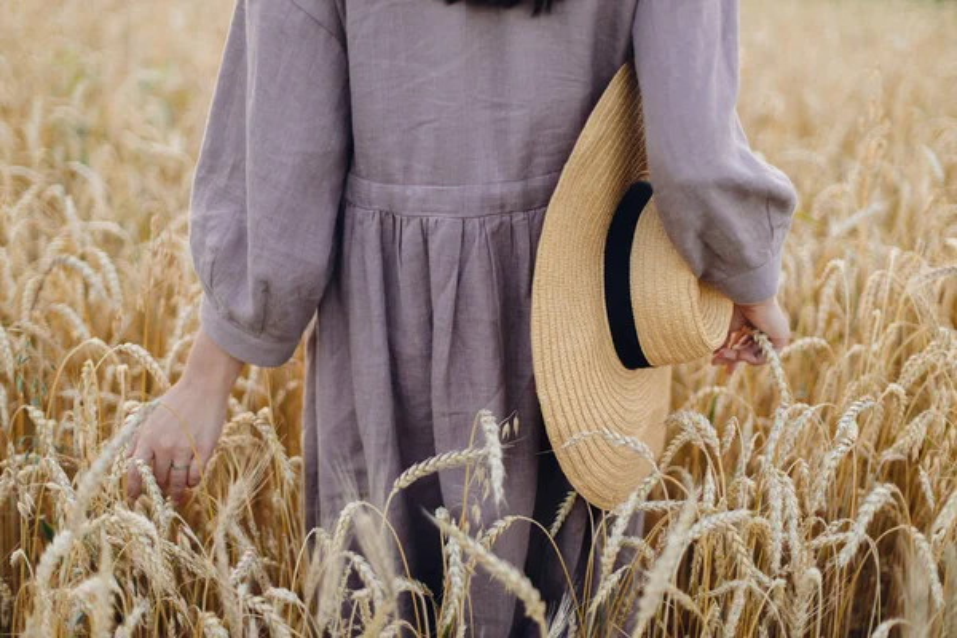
The longest side of the sleeve cuff at (243, 340) is approximately 0.10 meters.
In the comparison of the straw hat at (611, 307) and the black ribbon band on hat at (624, 276), the larger is the straw hat.
